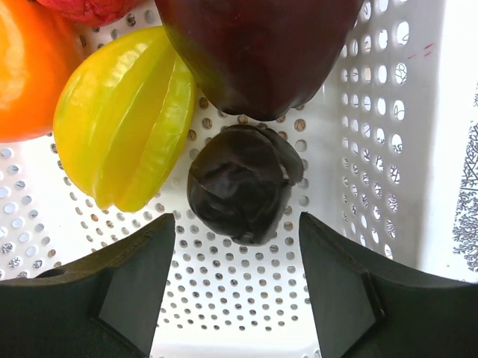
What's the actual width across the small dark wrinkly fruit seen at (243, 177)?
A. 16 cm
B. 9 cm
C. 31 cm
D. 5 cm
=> D. 5 cm
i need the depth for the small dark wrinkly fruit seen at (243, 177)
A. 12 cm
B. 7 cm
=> A. 12 cm
